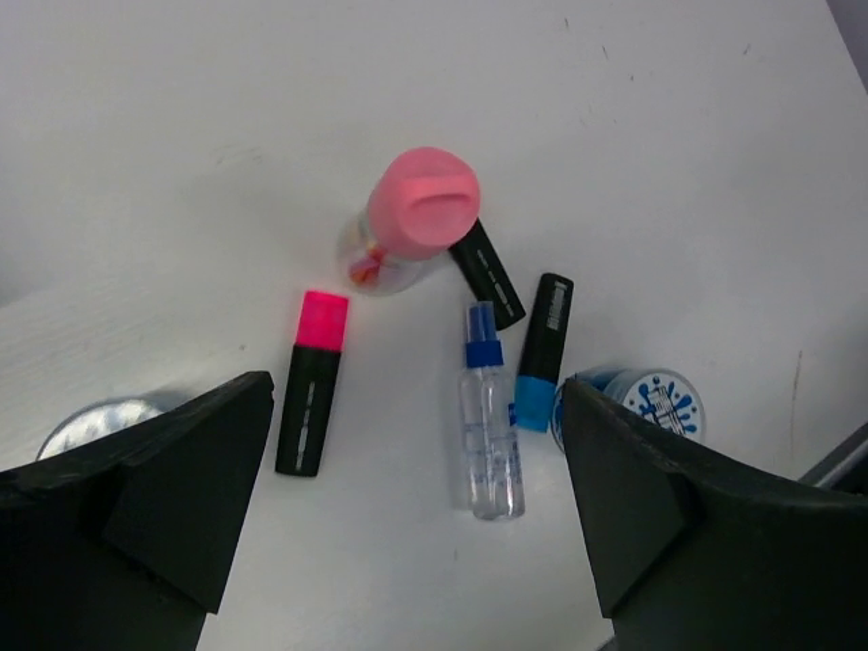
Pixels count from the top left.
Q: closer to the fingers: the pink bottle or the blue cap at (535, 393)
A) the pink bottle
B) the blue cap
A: A)
